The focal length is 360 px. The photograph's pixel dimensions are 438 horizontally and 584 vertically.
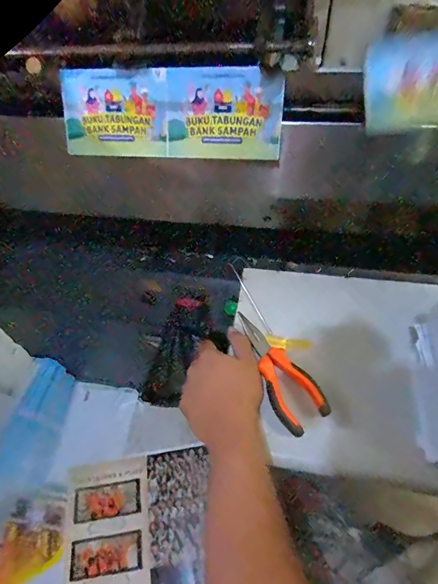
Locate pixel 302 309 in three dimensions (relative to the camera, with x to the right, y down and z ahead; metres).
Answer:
(0.111, 0.023, 0.477)

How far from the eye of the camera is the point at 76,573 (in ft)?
2.913

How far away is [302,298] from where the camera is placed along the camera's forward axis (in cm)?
48.1

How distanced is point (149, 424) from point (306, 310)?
0.759 metres

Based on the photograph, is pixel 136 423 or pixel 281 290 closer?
pixel 281 290

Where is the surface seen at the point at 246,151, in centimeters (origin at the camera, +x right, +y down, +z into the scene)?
(3.8, -19.2, 49.4)

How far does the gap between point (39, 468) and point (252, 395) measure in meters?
0.884

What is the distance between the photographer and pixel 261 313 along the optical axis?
0.480m

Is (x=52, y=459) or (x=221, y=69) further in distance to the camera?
(x=52, y=459)

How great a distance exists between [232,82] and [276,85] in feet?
0.190

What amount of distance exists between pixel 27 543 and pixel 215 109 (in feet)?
3.659

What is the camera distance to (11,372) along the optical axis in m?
0.961

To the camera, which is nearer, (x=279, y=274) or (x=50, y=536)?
(x=279, y=274)

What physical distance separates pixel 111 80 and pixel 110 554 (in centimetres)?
103.8

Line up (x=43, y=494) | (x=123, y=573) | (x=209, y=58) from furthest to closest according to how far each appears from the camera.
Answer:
(x=43, y=494)
(x=123, y=573)
(x=209, y=58)

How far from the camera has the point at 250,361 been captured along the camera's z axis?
0.424 metres

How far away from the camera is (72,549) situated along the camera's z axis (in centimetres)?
91.8

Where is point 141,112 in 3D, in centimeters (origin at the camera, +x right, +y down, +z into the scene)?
(-10.7, -24.9, 50.2)

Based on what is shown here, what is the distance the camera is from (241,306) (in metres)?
0.488

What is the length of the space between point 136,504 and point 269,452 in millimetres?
744

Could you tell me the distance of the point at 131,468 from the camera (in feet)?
3.296

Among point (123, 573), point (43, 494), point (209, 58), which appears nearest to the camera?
point (209, 58)

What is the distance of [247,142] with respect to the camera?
0.490 m
